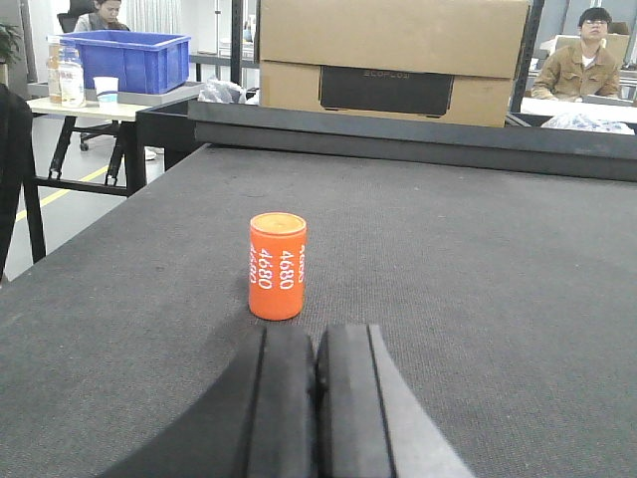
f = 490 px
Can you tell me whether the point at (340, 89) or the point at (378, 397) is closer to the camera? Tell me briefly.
The point at (378, 397), I think.

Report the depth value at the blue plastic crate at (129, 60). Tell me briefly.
Somewhere near 136.5 cm.

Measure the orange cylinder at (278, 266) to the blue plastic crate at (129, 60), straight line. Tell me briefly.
About 118.9 cm apart.

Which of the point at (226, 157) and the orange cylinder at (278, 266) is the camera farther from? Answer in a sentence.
The farther one is the point at (226, 157).

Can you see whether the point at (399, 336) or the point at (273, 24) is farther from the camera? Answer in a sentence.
That would be the point at (273, 24).

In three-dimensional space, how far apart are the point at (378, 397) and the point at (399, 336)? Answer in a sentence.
They're about 31.8 cm apart.

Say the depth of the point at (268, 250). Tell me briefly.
37.3 cm or so.

